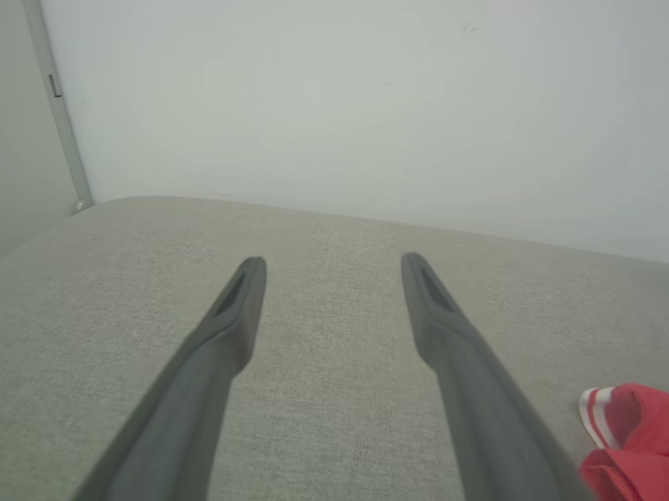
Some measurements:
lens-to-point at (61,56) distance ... 56.9 centimetres
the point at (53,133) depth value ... 60.2 centimetres
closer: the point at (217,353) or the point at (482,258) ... the point at (217,353)
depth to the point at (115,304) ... 28.7 centimetres
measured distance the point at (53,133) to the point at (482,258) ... 72.9 centimetres
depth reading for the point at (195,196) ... 68.0 centimetres
